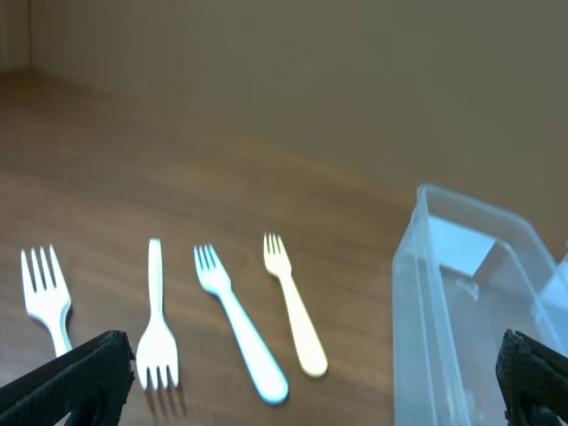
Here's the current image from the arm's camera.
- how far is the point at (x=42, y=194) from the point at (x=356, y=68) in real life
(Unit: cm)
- 41.6 centimetres
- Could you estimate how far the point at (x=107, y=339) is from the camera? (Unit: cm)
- Close to 9.0 centimetres.
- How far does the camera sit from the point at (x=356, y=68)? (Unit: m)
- It's 0.541 metres away.
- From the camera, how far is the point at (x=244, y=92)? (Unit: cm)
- About 59.9 centimetres.
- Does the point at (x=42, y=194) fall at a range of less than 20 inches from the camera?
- yes
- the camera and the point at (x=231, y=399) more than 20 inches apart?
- no
